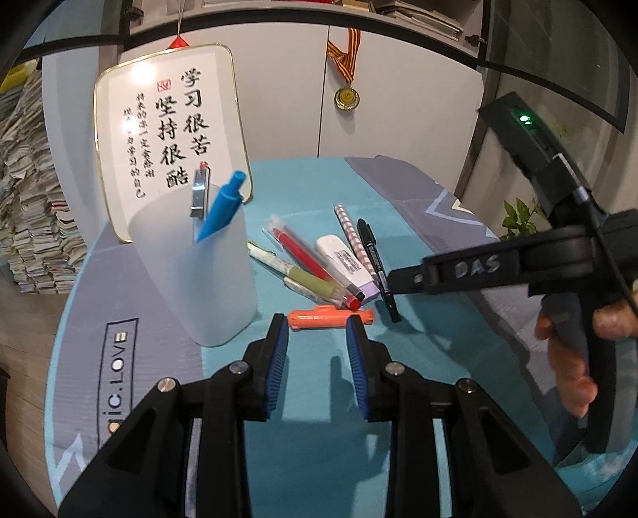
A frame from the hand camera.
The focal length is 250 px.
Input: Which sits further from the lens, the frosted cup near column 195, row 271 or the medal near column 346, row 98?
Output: the medal
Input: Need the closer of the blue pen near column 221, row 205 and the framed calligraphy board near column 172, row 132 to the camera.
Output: the blue pen
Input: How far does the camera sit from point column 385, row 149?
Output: ~64.4 cm
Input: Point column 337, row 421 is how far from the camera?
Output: ~13.2 cm
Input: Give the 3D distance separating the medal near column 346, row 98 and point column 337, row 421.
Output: ~62.9 cm
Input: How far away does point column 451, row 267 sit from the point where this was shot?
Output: ~9.8 cm
